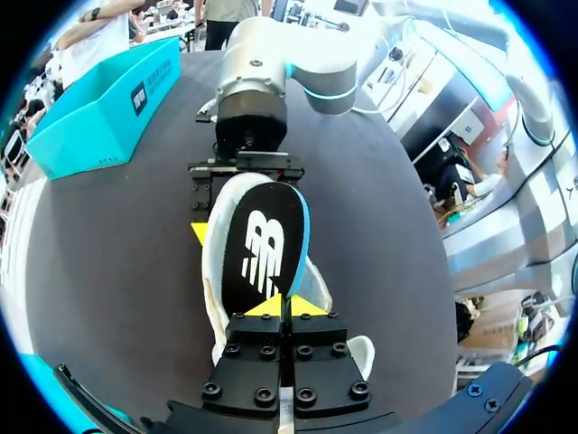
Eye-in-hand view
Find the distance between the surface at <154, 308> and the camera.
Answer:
17 centimeters.
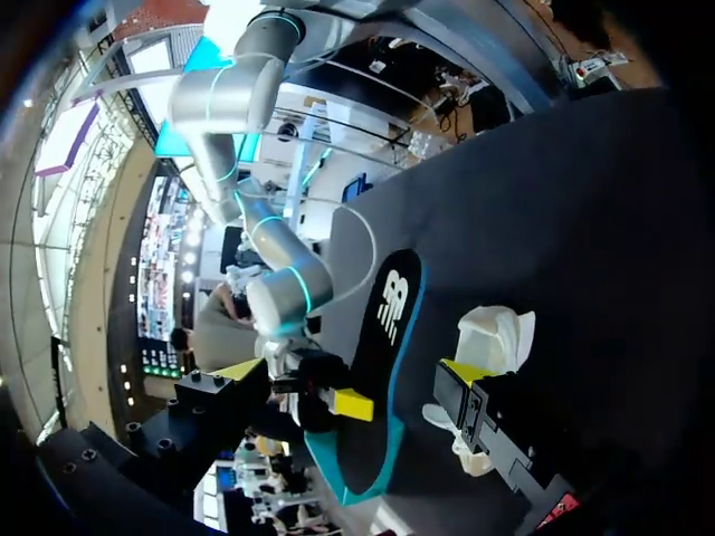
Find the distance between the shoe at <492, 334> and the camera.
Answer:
24 centimeters.
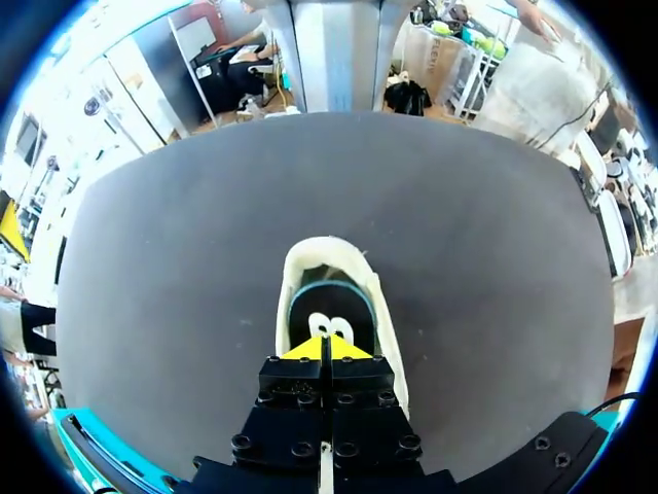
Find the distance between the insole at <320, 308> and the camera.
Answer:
13 centimeters.
